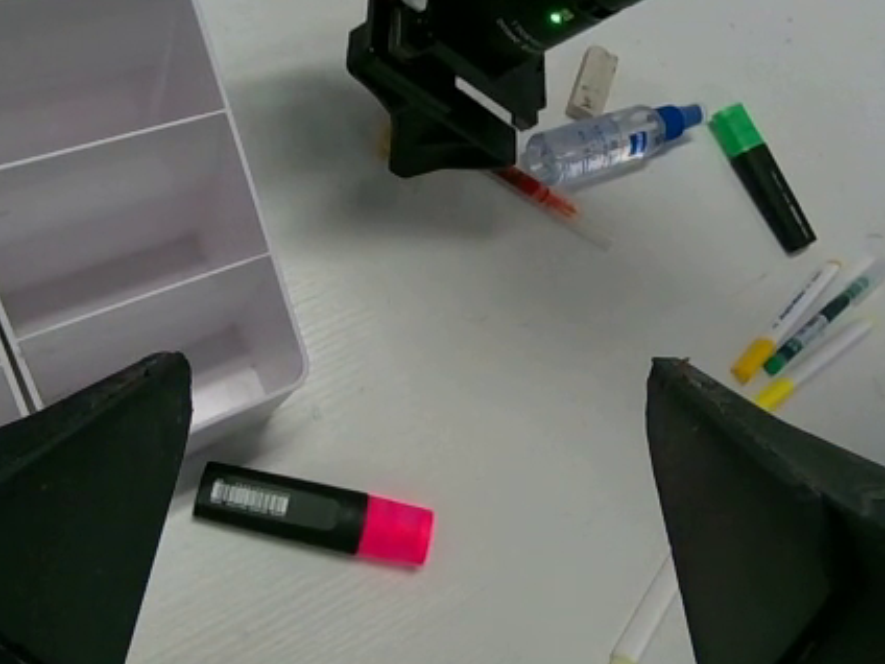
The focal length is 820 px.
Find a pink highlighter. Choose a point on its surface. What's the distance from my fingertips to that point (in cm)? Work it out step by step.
Where the fingertips would meet: at (413, 374), depth ≈ 14.9 cm
Pink highlighter: at (303, 512), depth ≈ 35.6 cm
Forward = object depth - fingertip depth = 35.6 - 14.9 = 20.7 cm
Right of the fingertips ≈ -5.5 cm
Down from the fingertips ≈ 8.4 cm
Distance = √(forward² + right² + down²) = √(20.7² + (-5.5)² + 8.4²) = 23.0 cm
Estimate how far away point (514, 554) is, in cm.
39.8
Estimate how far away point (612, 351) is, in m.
0.459
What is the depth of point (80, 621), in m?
0.106
